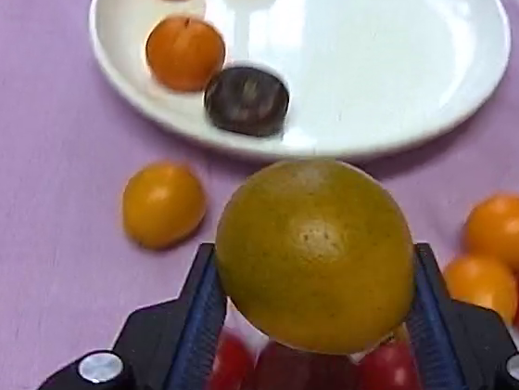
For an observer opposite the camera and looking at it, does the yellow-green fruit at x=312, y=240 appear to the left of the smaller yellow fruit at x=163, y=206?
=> yes
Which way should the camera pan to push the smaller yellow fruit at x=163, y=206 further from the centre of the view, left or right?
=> right
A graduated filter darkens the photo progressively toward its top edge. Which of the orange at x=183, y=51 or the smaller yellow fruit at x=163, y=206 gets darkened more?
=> the orange
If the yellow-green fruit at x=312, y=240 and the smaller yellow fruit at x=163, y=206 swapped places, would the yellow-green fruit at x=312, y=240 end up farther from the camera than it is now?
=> yes
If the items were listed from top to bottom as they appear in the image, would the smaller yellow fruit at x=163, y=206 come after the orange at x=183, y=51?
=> yes
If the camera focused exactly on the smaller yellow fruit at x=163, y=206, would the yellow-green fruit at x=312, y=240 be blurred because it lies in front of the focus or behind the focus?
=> in front of the focus
